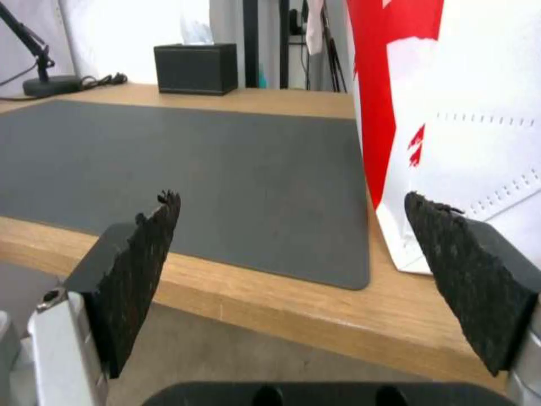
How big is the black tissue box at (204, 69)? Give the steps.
Actual span ≈ 22.8 cm
Edge pixels: (156, 70), (236, 69)
Span in pixels = sqrt((236 - 156)^2 + (70 - 69)^2) = 80 px
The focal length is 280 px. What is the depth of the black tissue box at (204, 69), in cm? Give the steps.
Depth = focal length * actual span / span in pixels = 280 * 22.8 / 80 = 79.8 cm
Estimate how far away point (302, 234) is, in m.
0.288
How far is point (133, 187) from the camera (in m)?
0.362
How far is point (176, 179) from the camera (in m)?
0.378
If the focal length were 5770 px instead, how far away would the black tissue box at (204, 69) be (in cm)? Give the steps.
Depth = focal length * actual span / span in pixels = 5770 * 22.8 / 80 = 1644.5 cm
